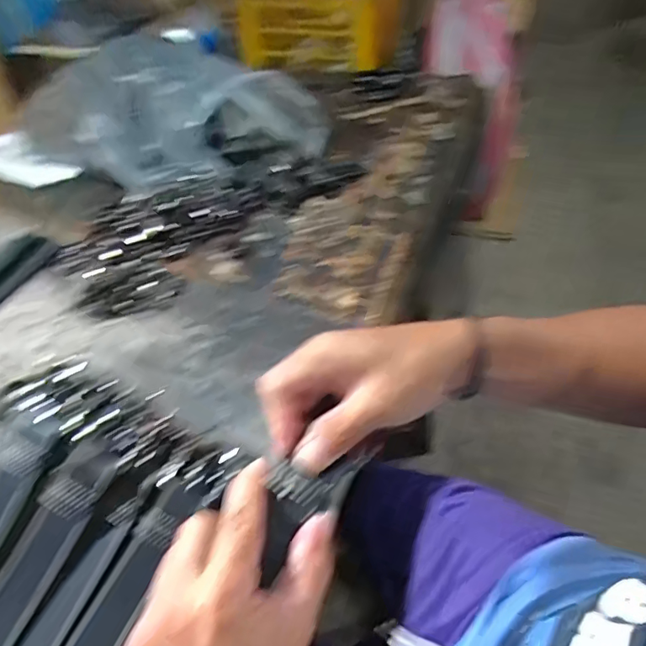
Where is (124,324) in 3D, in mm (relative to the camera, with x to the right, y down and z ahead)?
(-223, 1, 566)

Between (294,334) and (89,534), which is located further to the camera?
(294,334)

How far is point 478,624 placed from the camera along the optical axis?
0.41 metres

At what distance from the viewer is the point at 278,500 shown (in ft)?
0.91

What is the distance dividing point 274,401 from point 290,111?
1.751ft

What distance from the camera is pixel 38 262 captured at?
0.65 m

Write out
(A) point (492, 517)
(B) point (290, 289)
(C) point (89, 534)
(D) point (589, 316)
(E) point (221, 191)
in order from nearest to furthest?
(D) point (589, 316), (C) point (89, 534), (A) point (492, 517), (B) point (290, 289), (E) point (221, 191)

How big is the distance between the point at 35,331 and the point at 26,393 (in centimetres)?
17.0

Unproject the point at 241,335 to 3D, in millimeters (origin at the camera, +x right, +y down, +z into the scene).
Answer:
(-89, 13, 551)

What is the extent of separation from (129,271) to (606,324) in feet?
1.69

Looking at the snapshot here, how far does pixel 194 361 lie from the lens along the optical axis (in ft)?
1.74

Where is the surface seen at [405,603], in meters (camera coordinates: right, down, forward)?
(0.079, 0.271, 0.487)

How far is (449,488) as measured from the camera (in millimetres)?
555

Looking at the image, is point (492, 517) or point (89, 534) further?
point (492, 517)

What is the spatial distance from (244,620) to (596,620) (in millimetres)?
208

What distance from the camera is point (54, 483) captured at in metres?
0.38

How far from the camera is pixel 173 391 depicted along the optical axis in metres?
0.52

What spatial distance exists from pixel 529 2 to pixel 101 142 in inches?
36.70

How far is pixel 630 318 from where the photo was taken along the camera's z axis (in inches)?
13.60

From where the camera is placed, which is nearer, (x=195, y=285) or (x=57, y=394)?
(x=57, y=394)

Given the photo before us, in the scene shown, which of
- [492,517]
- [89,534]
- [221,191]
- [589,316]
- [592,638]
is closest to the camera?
[592,638]

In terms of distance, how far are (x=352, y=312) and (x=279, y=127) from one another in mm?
344

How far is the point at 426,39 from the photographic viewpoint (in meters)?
1.02
